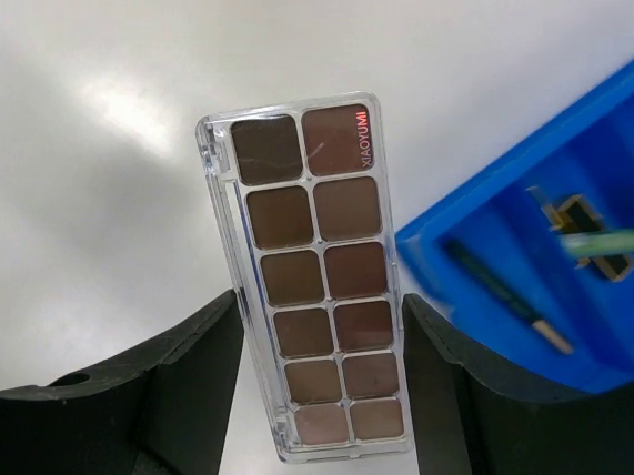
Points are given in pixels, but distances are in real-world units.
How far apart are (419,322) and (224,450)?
10.65 inches

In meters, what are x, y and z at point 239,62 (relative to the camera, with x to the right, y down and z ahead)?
(-0.058, -0.130, 0.329)

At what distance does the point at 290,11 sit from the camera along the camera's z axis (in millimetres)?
333

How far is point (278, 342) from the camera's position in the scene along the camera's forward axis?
14.5cm

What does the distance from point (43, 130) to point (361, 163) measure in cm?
28.7

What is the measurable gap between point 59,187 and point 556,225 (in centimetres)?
36.8

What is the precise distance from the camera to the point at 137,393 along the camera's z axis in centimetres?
7.1

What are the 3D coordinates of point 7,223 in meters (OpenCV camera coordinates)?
(-0.216, -0.010, 0.313)

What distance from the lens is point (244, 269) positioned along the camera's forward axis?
13.8cm

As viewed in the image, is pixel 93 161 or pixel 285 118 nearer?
pixel 285 118

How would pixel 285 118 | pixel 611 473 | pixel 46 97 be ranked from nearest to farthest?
pixel 611 473
pixel 285 118
pixel 46 97

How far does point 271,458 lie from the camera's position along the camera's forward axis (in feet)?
1.075

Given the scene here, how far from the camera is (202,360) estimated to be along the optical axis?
4.00 inches

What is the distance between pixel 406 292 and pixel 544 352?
0.418 feet

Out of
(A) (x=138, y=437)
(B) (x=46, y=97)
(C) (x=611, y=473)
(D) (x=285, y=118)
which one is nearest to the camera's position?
(C) (x=611, y=473)

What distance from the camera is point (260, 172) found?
0.125m

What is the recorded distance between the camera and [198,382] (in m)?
0.099

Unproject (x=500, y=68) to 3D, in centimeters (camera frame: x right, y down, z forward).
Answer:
(14.9, -13.8, 34.8)

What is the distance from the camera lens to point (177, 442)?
87mm

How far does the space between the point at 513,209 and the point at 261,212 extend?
26.6 centimetres

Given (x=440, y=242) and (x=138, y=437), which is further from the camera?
(x=440, y=242)

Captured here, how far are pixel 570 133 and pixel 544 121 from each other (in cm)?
9.7
